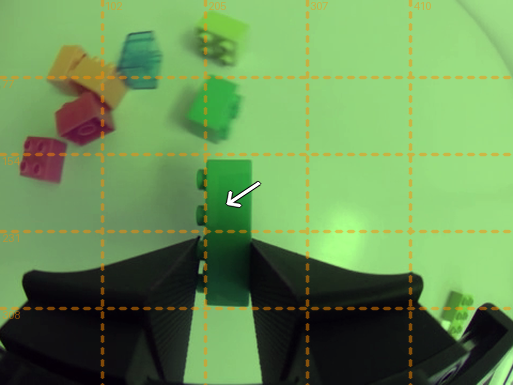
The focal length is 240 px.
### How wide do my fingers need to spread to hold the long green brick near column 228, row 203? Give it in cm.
~1.9cm

